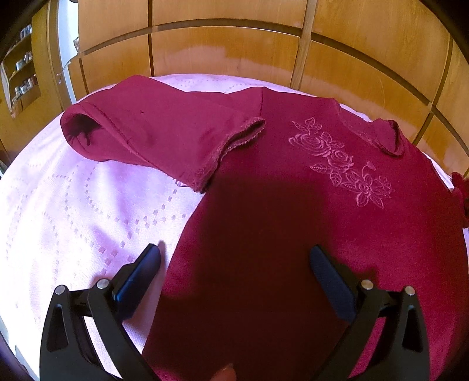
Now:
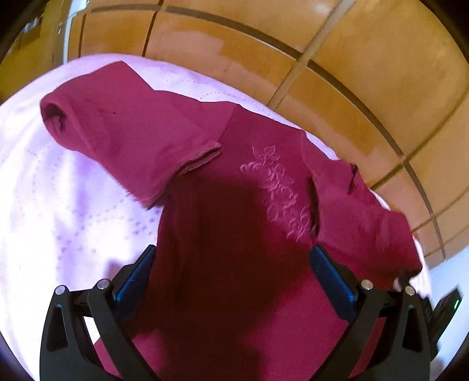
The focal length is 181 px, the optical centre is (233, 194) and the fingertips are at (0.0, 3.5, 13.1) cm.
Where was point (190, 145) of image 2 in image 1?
[231, 124]
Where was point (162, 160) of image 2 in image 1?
[206, 141]
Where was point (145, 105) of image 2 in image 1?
[173, 100]
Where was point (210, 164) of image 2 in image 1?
[257, 141]
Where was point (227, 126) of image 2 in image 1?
[261, 106]
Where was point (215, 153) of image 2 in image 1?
[260, 128]
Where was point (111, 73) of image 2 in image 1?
[129, 83]
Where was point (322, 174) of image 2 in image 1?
[367, 135]
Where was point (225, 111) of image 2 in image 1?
[254, 95]
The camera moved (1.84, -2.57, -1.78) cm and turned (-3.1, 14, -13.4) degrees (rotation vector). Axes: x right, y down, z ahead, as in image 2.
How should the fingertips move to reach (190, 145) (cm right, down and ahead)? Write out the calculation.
Same point in image 1: (231, 124)
Lens distortion: small
With the camera's turn undone = (231, 124) rotated by (3.1, -14, 13.4) degrees = (204, 107)
Shift in y = 107 - 145 = -38 px
Pixels from centre = 107 - 194 = -87 px
Depth = (focal length · move down - pixels from centre · move ahead) / shift = (181 · (-2.57) - (-87) · (-1.78)) / (-38) = (-465.17 - 154.86) / (-38) = -620.03 / (-38) = 16.3 cm
Right of the camera ≈ -4.1 cm
Down from the camera ≈ -4.7 cm
From the fingertips = (right, down, depth) - fingertips = (-4.1, -4.7, 16.3) - (0.0, 3.5, 13.1) = (-4.1, -8.2, 3.2) cm
Is that point where the fingertips would close? no
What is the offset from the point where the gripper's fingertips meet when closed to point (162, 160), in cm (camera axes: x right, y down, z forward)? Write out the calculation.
Same point in image 1: (206, 141)
Lens distortion: small
With the camera's turn undone = (206, 141) rotated by (3.1, -14, 13.4) degrees = (173, 116)
Shift in y = 116 - 160 = -44 px
Pixels from centre = 116 - 194 = -78 px
Depth = (focal length · move down - pixels from centre · move ahead) / shift = (181 · (-2.57) - (-78) · (-1.78)) / (-44) = (-465.17 - 138.84) / (-44) = -604.01 / (-44) = 13.7 cm
Right of the camera ≈ -5.7 cm
Down from the camera ≈ -2.8 cm
From the fingertips = (right, down, depth) - fingertips = (-5.7, -2.8, 13.7) - (0.0, 3.5, 13.1) = (-5.7, -6.3, 0.6) cm
Is that point where the fingertips would close? no
